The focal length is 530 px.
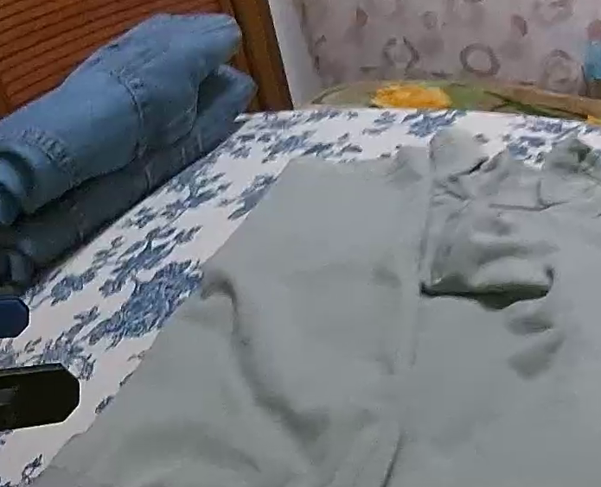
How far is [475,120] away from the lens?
38.8 centimetres

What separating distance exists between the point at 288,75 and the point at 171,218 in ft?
7.231

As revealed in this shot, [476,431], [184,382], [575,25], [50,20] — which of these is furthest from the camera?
[575,25]

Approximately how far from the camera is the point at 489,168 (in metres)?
0.278

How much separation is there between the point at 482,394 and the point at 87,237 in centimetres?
28.4

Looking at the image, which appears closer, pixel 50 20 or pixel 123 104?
pixel 123 104

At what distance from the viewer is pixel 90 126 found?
316 mm

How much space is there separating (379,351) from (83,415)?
11.8 centimetres

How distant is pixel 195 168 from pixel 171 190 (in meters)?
0.037

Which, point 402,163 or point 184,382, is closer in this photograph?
point 184,382

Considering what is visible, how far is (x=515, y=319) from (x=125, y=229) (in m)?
0.252

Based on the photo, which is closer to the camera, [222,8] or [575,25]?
[222,8]

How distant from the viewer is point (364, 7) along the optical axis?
2069 millimetres

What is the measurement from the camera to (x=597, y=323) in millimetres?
169

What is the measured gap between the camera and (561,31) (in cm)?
170.4

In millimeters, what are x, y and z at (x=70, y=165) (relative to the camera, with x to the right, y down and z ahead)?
(-136, -54, 308)

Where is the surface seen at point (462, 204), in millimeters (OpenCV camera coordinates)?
(74, -21, 247)

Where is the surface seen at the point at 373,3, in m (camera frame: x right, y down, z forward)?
(0.276, -0.994, 2.041)

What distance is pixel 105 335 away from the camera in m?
0.243

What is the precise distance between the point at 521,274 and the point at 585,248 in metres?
0.047

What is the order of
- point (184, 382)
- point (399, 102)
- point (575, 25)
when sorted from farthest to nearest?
point (575, 25)
point (399, 102)
point (184, 382)

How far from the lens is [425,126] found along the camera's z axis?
392 millimetres

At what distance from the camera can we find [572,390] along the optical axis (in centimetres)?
14.8
